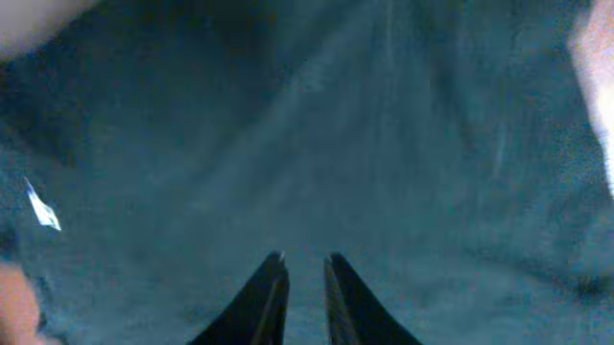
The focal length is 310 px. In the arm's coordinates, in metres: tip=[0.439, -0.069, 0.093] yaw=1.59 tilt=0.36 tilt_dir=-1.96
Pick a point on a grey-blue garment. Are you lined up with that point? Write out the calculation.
Grey-blue garment: pixel (237, 128)
Spot straight below the gripper: (361, 183)
Offset right in the image ≈ -0.082 m
Offset up in the image ≈ 0.029 m
Image right, in the arm's axes = (cos(yaw), sin(yaw)) = (cos(1.59), sin(1.59)) = (-0.019, 1.000)
Image up, in the arm's axes = (-sin(yaw), cos(yaw)) = (-1.000, -0.019)
Move = offset right * image right + offset up * image up = -0.082 * (-0.019, 1.000) + 0.029 * (-1.000, -0.019) = (-0.027, -0.083) m
Goal = tip + move = (0.439, -0.069) + (-0.027, -0.083) = (0.412, -0.152) m
Distance to move = sqrt((-0.027)^2 + (-0.083)^2) = 0.087 m
Lined up (within 0.02 m)? 0.087 >= 0.02, so no
